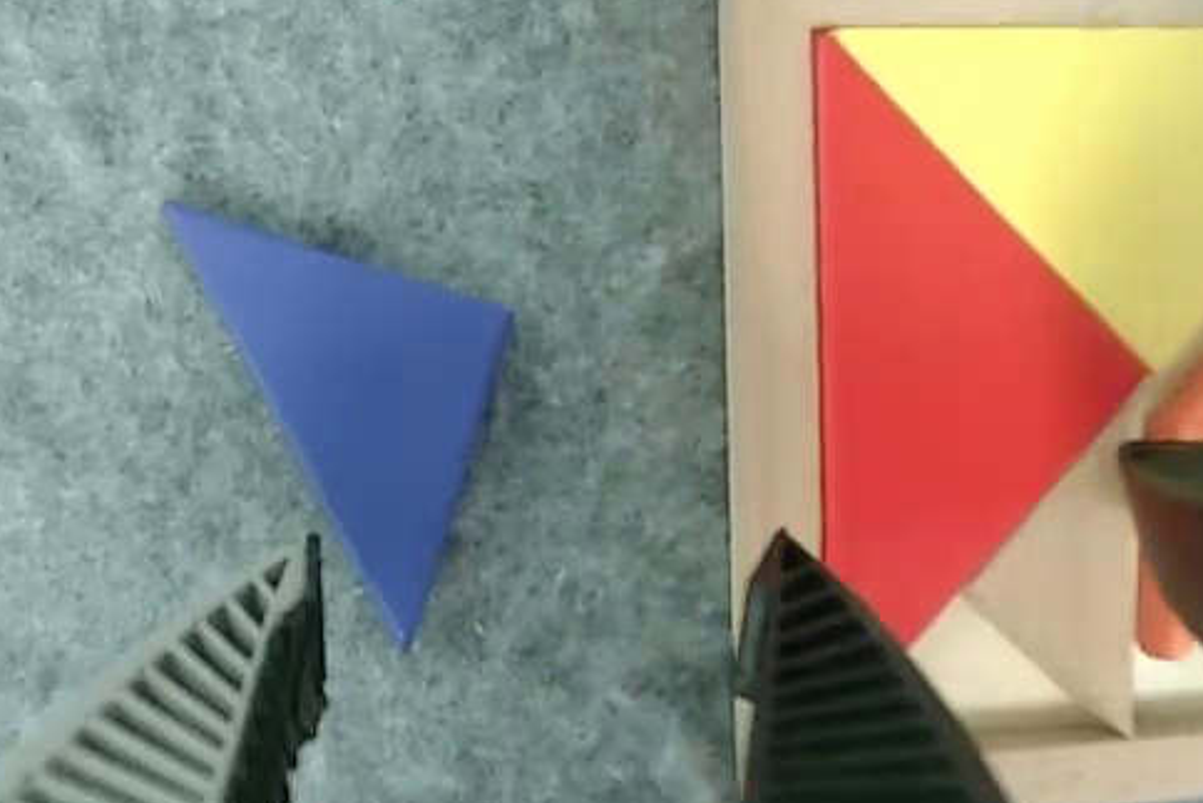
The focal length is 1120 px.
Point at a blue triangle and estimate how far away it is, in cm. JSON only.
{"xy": [354, 389], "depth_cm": 14.7}
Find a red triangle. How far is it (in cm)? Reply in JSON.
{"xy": [940, 346], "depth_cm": 15.7}
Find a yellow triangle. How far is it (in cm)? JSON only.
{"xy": [1089, 140], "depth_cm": 15.9}
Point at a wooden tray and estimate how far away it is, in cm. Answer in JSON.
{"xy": [769, 274], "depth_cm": 15.7}
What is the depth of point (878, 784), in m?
0.087
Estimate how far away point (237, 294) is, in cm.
14.5
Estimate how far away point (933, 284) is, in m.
0.157
